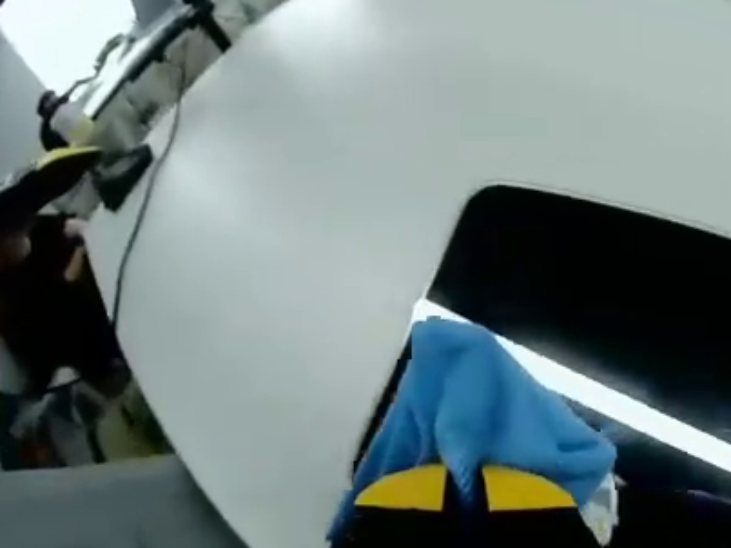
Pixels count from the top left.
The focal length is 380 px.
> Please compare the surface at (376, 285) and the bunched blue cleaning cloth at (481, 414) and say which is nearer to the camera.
The bunched blue cleaning cloth at (481, 414).
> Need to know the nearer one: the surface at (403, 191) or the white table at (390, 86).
The surface at (403, 191).
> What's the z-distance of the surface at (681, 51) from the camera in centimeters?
About 17.1 cm.
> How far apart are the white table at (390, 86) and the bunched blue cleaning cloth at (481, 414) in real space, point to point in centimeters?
About 24.2 cm.
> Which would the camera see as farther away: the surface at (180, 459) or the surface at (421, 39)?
The surface at (421, 39).
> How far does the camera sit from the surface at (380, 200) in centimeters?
About 20.9 cm.
